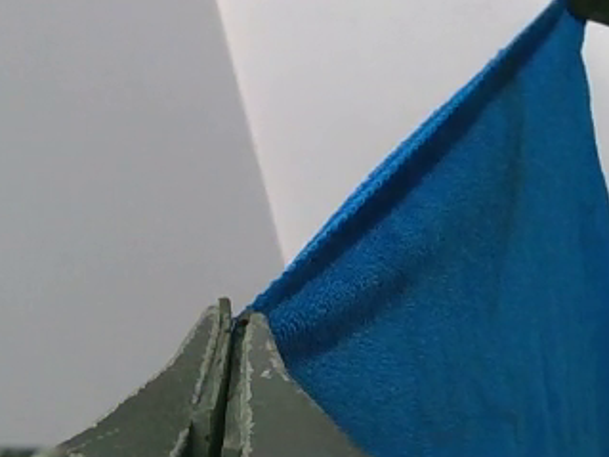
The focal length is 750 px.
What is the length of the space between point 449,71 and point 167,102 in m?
0.344

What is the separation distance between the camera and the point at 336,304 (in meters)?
0.180

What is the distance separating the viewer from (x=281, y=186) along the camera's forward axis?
42.75 inches

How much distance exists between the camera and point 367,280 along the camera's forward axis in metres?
0.194

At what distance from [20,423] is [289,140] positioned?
50.8 centimetres

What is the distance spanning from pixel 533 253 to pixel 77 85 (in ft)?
2.114

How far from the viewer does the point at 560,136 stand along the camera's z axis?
0.336m

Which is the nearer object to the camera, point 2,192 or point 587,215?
point 587,215

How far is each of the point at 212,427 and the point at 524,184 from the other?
0.236m

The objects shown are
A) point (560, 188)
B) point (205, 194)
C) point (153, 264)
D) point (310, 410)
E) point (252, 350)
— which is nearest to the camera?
point (310, 410)

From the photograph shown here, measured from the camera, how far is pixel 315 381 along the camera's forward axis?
17.0 cm

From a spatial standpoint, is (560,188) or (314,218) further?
(314,218)

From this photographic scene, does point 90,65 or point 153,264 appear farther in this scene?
point 153,264

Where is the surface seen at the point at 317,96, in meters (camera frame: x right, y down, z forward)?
(0.017, -0.173, 0.988)

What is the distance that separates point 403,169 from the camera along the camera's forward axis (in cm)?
22.8

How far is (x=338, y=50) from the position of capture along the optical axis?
94.4cm

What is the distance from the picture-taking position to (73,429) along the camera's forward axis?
0.835 metres

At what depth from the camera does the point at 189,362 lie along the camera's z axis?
11.2 cm

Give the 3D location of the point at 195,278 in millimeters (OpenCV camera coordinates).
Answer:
(-145, 66, 987)

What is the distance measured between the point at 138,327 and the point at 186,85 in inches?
12.30

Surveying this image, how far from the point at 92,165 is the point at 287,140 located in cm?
30.4

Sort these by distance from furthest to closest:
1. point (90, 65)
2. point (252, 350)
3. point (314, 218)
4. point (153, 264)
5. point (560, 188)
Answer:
point (314, 218), point (153, 264), point (90, 65), point (560, 188), point (252, 350)

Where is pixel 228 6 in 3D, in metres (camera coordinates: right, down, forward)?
(-0.103, -0.297, 1.004)
